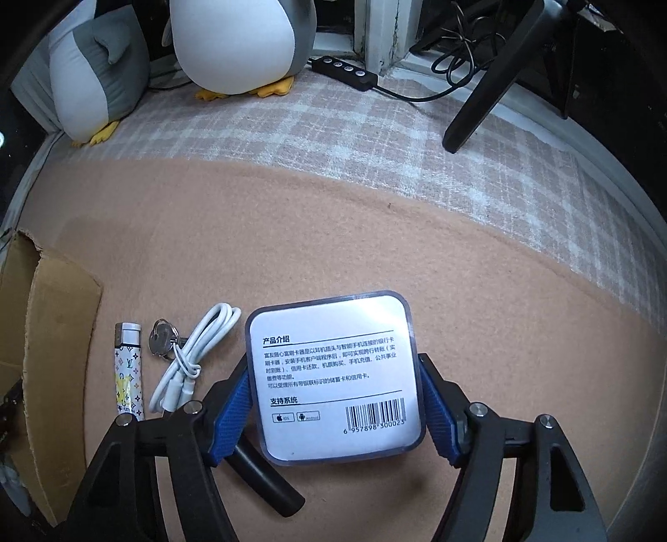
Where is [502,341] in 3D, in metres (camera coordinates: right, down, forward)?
(0.093, 0.029, 0.119)

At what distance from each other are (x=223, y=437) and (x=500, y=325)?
0.141 m

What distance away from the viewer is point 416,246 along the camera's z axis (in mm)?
133

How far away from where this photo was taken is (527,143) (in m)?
0.158

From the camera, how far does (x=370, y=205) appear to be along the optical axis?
0.458 ft

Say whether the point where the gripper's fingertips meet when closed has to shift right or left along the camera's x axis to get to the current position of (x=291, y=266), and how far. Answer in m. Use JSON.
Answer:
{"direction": "left", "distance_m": 0.024}

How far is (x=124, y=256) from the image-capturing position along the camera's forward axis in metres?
0.140

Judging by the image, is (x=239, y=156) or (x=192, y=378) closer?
(x=192, y=378)

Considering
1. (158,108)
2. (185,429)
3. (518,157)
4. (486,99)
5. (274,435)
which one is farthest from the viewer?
(158,108)

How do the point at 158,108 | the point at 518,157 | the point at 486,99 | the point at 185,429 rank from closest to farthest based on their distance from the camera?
the point at 185,429 < the point at 486,99 < the point at 518,157 < the point at 158,108

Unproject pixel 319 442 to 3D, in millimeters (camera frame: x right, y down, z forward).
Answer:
(-6, 58, 85)

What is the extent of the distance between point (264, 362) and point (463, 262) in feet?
0.374

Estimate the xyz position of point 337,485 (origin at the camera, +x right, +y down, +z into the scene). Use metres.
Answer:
(0.001, 0.102, 0.105)

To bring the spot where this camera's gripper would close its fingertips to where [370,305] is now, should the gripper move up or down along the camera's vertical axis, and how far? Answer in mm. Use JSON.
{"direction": "up", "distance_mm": 30}

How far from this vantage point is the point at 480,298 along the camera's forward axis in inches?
4.93

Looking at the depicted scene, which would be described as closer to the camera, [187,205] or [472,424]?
[472,424]

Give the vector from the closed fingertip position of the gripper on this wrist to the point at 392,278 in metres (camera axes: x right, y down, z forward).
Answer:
(0.028, -0.042, 0.000)

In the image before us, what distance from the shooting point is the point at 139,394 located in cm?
11.2

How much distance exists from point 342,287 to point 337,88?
7.09 inches

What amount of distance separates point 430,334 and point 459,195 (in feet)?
0.296

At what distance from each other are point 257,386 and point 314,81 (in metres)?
0.244

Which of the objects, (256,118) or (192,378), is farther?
(256,118)

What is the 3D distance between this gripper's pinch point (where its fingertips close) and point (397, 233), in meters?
0.075

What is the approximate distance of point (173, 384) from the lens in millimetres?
103

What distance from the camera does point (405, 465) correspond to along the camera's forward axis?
0.106 metres

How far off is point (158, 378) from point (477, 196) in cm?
22.9

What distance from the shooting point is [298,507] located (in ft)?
0.298
